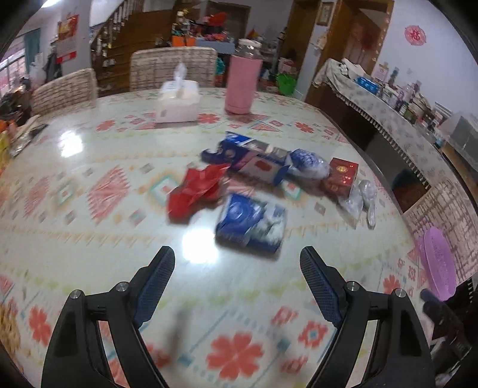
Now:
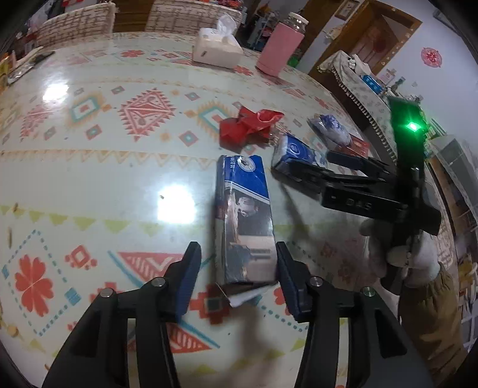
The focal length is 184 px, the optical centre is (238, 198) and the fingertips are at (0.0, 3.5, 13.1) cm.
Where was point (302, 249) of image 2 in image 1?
[244, 321]
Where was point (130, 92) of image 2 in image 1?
[97, 174]
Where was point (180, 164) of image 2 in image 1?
[127, 245]
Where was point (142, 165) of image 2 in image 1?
[100, 247]
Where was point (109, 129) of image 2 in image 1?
[81, 214]
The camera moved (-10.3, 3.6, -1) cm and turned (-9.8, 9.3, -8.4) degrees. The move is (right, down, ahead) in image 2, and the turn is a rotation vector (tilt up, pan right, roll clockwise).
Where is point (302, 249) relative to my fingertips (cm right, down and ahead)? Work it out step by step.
Match in image 1: (244, 321)
Lens distortion: noticeable, but triangulation still works here
Without the rotation = (244, 321) rotated by (9.8, -9.3, 8.4) degrees = (200, 279)
Disparity in x = 200 - 302 = -102 px
Pixels from centre = 200 - 238 = -38 px
Depth = (focal length * move right - pixels from centre * move ahead) / disparity = (184 * (-10.3) - (-38) * (-1)) / (-102) = (-1895.2 - 38) / (-102) = -1933.2 / (-102) = 19.0 cm
Right of the camera ~ 7.2 cm
Down from the camera ~ 5.7 cm
Offset = (right, down, depth) - fingertips = (7.2, 5.7, 19.0) - (0.0, 3.5, 13.1) = (7.2, 2.2, 5.9) cm
Between the fingers? no
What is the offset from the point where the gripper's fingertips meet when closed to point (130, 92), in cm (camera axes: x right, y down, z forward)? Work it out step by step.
Match in image 1: (97, 174)
Lens distortion: too large to triangulate
Depth by eye ~ 19.2 cm
Right of the camera ~ -15.0 cm
Down from the camera ~ -14.8 cm
Offset = (right, down, depth) - fingertips = (-15.0, -14.8, 19.2) - (0.0, 3.5, 13.1) = (-15.0, -18.3, 6.1) cm
Between the fingers? no
